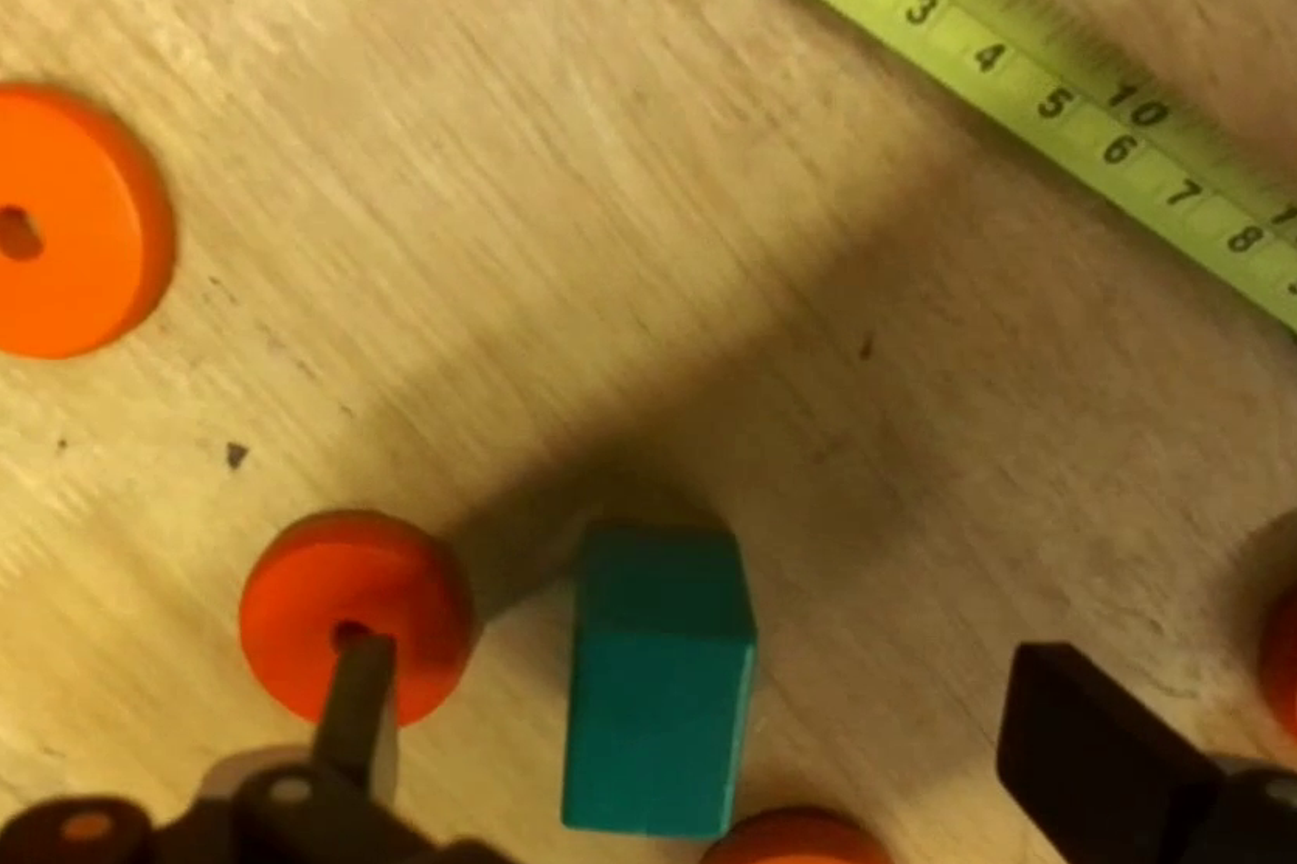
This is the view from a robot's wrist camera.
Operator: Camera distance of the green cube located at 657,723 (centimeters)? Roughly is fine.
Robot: Roughly 15 centimeters
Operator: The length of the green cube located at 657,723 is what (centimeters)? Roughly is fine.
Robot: Roughly 4 centimeters
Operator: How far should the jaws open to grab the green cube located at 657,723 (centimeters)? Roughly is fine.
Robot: Roughly 2 centimeters
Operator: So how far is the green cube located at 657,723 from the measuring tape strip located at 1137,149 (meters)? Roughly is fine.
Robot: Roughly 0.09 meters
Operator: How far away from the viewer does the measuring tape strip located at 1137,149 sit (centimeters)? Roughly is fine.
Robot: Roughly 14 centimeters
